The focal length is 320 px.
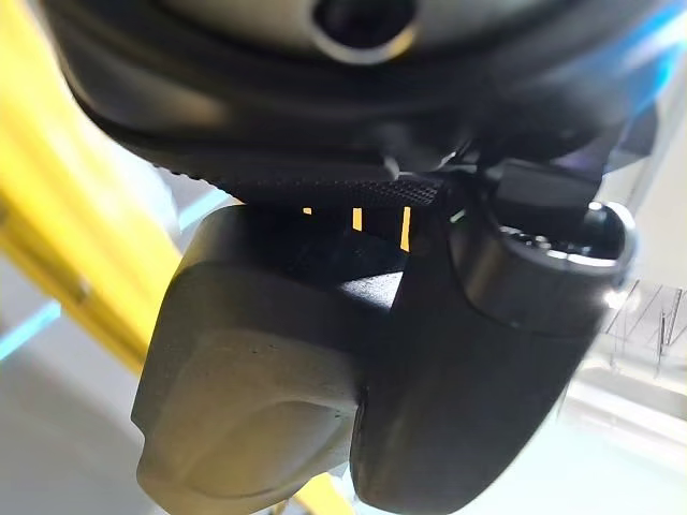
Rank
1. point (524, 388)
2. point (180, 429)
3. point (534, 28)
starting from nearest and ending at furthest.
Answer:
1. point (534, 28)
2. point (524, 388)
3. point (180, 429)

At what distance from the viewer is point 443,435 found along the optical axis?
0.236 feet

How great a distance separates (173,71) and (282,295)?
0.050 metres

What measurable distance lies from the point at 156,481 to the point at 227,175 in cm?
11.2

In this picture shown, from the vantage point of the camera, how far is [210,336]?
0.085 metres

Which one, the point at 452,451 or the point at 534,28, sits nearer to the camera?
the point at 534,28

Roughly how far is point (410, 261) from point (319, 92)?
3.8cm

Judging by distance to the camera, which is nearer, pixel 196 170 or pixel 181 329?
pixel 196 170

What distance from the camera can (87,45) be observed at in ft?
0.153

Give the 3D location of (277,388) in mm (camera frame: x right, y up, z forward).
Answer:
(-24, -35, 94)

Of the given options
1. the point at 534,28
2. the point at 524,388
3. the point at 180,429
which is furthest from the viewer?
the point at 180,429

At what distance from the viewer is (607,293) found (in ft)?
0.193

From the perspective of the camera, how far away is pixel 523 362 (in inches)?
2.52

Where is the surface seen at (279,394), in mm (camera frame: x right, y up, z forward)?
(-23, -36, 95)

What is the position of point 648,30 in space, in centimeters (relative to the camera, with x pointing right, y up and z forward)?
(3.8, 3.1, 4.2)

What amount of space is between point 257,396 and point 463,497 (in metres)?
0.063

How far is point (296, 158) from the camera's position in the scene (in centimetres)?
6.0

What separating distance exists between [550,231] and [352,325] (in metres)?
0.050

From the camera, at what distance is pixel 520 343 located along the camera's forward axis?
0.207ft

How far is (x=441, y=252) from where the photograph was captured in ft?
0.223

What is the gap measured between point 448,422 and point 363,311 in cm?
3.2

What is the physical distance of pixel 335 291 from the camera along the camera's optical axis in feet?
0.271
